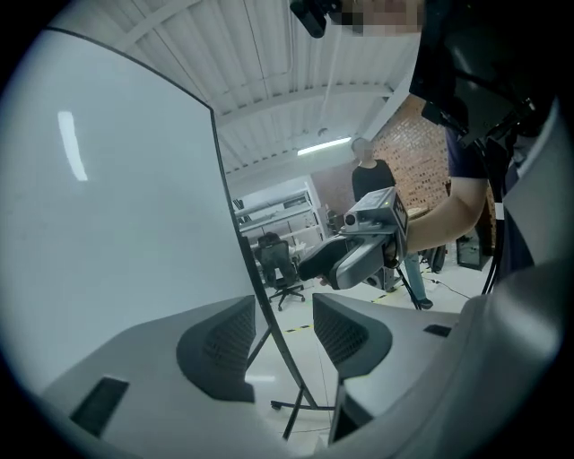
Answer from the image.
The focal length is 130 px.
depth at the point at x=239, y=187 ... 11.8 ft
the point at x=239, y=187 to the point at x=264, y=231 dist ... 5.5 ft
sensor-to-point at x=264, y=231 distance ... 14.9 ft
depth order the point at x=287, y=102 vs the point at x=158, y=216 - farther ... the point at x=287, y=102
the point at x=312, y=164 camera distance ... 11.3 ft
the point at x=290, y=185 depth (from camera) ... 17.7 ft
